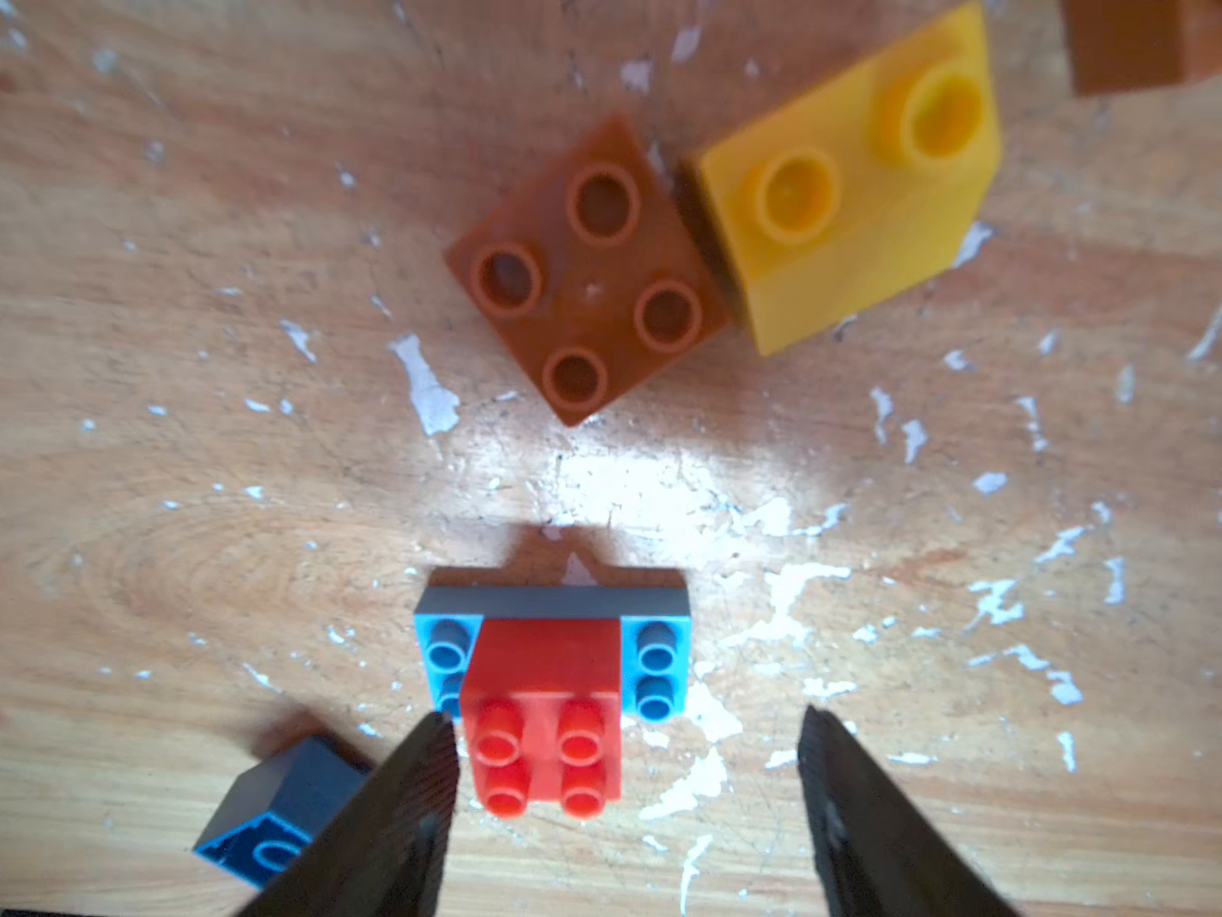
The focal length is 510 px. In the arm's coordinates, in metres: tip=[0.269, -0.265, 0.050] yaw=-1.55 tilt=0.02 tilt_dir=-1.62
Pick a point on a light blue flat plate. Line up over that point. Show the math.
Light blue flat plate: pixel (653, 668)
Spot straight below the gripper: (619, 673)
Offset right in the image ≈ 0.008 m
Offset up in the image ≈ -0.007 m
Image right, in the arm's axes = (cos(yaw), sin(yaw)) = (cos(-1.55), sin(-1.55)) = (0.021, -1.000)
Image up, in the arm's axes = (-sin(yaw), cos(yaw)) = (1.000, 0.021)
Move = offset right × image right + offset up × image up = 0.008 × (0.021, -1.000) + (-0.007) × (1.000, 0.021) = (-0.007, -0.008) m
Goal = tip + move = (0.269, -0.265) + (-0.007, -0.008) = (0.262, -0.273) m
Length of the move = √((-0.007)² + (-0.008)²) = 0.011 m
Lined up before the move (within 0.02 m)? 0.011 < 0.02, so yes
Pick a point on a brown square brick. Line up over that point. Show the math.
Brown square brick: pixel (586, 279)
Spot straight below the gripper: (619, 673)
Offset right in the image ≈ -0.004 m
Offset up in the image ≈ 0.075 m
Image right, in the arm's axes = (cos(yaw), sin(yaw)) = (cos(-1.55), sin(-1.55)) = (0.021, -1.000)
Image up, in the arm's axes = (-sin(yaw), cos(yaw)) = (1.000, 0.021)
Move = offset right × image right + offset up × image up = -0.004 × (0.021, -1.000) + 0.075 × (1.000, 0.021) = (0.075, 0.006) m
Goal = tip + move = (0.269, -0.265) + (0.075, 0.006) = (0.344, -0.259) m
Length of the move = √(0.075² + 0.006²) = 0.075 m
Lined up before the move (within 0.02 m)? 0.075 ≥ 0.02, so no
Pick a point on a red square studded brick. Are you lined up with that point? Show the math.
Red square studded brick: pixel (542, 715)
Spot straight below the gripper: (619, 673)
Offset right in the image ≈ -0.016 m
Offset up in the image ≈ -0.004 m
Image right, in the arm's axes = (cos(yaw), sin(yaw)) = (cos(-1.55), sin(-1.55)) = (0.021, -1.000)
Image up, in the arm's axes = (-sin(yaw), cos(yaw)) = (1.000, 0.021)
Move = offset right × image right + offset up × image up = -0.016 × (0.021, -1.000) + (-0.004) × (1.000, 0.021) = (-0.004, 0.016) m
Goal = tip + move = (0.269, -0.265) + (-0.004, 0.016) = (0.265, -0.249) m
Length of the move = √((-0.004)² + 0.016²) = 0.016 m
Lined up (within 0.02 m)? 0.016 < 0.02, so yes
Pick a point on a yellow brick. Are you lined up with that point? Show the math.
Yellow brick: pixel (856, 206)
Spot straight below the gripper: (619, 673)
Offset right in the image ≈ 0.029 m
Offset up in the image ≈ 0.084 m
Image right, in the arm's axes = (cos(yaw), sin(yaw)) = (cos(-1.55), sin(-1.55)) = (0.021, -1.000)
Image up, in the arm's axes = (-sin(yaw), cos(yaw)) = (1.000, 0.021)
Move = offset right × image right + offset up × image up = 0.029 × (0.021, -1.000) + 0.084 × (1.000, 0.021) = (0.085, -0.027) m
Goal = tip + move = (0.269, -0.265) + (0.085, -0.027) = (0.354, -0.292) m
Length of the move = √(0.085² + (-0.027)²) = 0.089 m
Lined up (within 0.02 m)? 0.089 ≥ 0.02, so no
